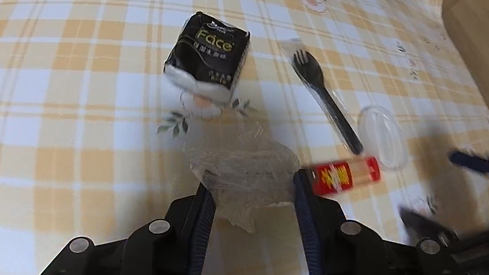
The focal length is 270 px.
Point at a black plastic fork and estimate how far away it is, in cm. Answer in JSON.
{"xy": [324, 99], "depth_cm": 23.0}
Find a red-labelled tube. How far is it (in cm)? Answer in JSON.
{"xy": [344, 176], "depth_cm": 18.6}
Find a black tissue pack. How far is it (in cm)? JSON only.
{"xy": [207, 57], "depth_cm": 18.2}
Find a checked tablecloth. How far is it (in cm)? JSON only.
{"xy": [33, 59], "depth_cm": 14.2}
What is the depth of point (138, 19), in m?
0.194
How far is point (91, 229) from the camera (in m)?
0.114
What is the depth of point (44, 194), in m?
0.110
